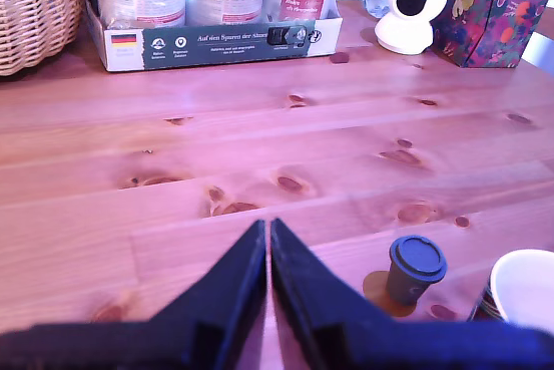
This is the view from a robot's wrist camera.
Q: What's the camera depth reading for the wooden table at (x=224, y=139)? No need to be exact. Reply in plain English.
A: About 446 millimeters from the camera.
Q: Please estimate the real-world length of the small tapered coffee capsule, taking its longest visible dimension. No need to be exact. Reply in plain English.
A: Around 48 millimeters long.
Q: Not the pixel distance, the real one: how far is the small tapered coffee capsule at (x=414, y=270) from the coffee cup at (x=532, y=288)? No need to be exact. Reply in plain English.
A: ~68 millimeters
